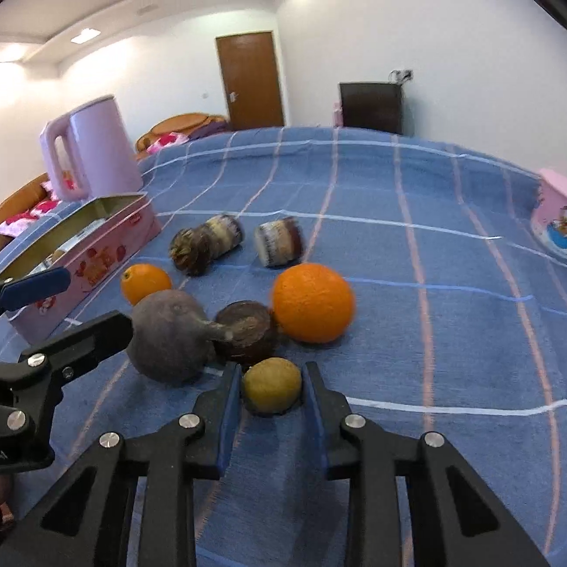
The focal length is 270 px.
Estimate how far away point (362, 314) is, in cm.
16.0
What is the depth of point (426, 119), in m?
1.046
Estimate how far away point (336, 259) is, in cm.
20.3
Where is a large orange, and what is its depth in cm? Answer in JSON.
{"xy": [312, 300], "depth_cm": 13.1}
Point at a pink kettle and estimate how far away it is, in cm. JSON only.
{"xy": [92, 131], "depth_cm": 31.8}
